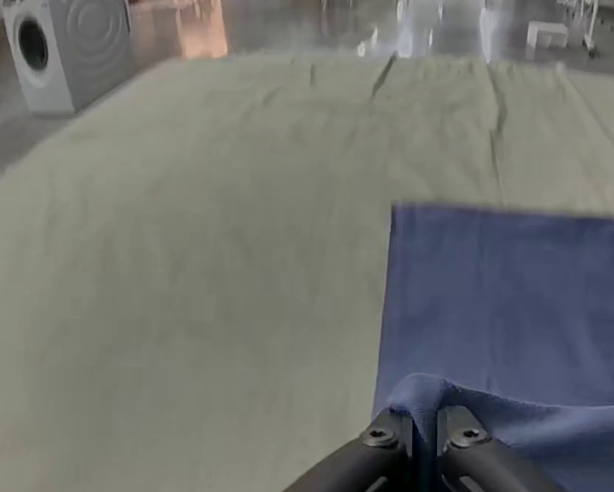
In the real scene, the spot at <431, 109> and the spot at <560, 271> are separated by 0.424 metres, point to point.
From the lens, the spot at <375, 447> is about 0.084 metres away.
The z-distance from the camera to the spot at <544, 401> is 0.275 metres.
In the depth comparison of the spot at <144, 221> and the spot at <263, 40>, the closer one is the spot at <144, 221>.
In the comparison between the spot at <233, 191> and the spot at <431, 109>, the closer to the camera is the spot at <233, 191>.
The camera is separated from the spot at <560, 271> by 0.370 metres.
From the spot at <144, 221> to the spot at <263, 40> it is 3.205 metres.
